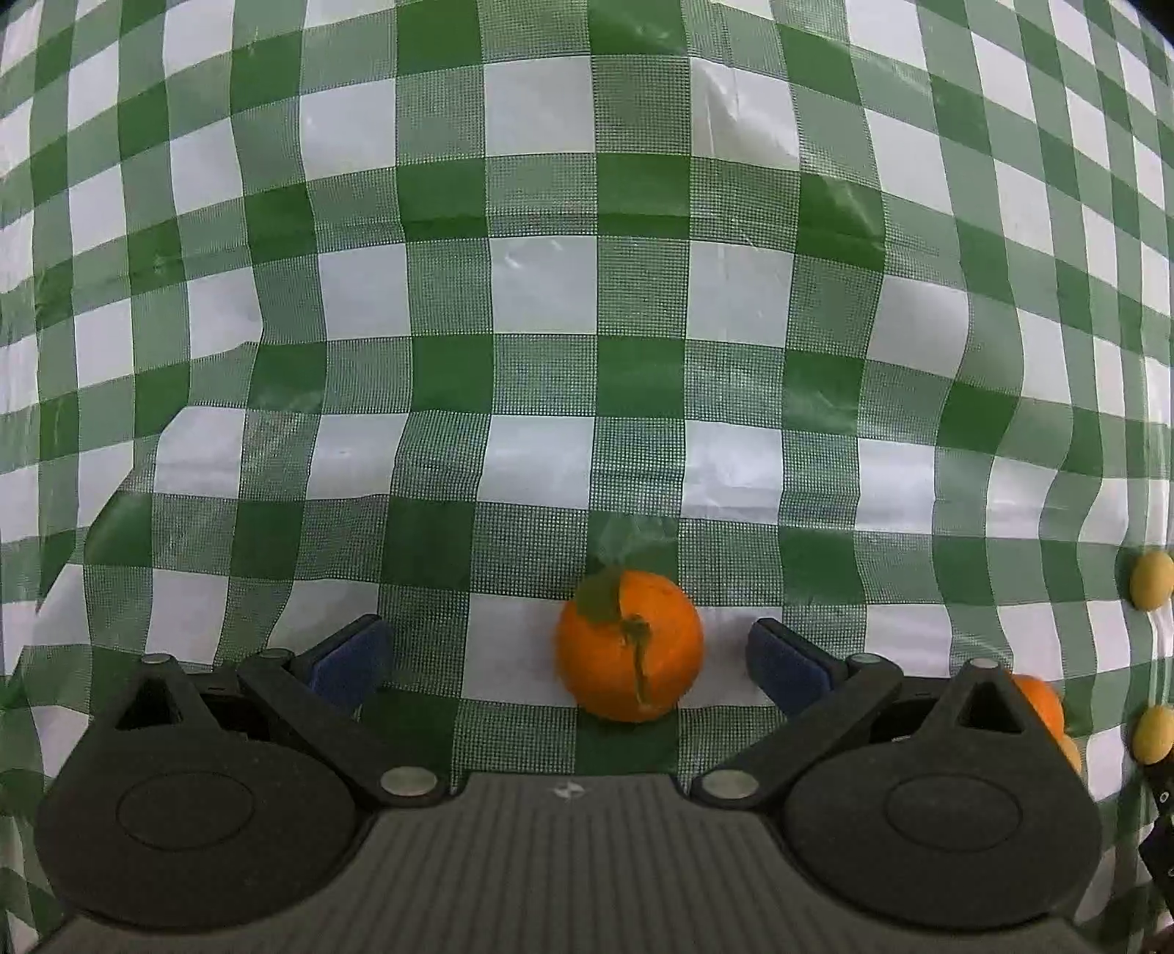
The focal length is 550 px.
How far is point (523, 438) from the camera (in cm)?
16.9
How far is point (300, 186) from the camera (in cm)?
14.5
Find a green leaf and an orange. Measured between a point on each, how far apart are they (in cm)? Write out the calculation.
Green leaf: at (596, 594), depth: about 13.3 cm
Orange: at (629, 647), depth: about 12.3 cm
Gap across the image: about 1.3 cm
Depth gap = 13.3 - 12.3 = 1.0 cm
Total distance = sqrt(gap across the image^2 + depth gap^2) = sqrt(1.3^2 + 1.0^2) = 1.6 cm
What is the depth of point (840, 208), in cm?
13.4
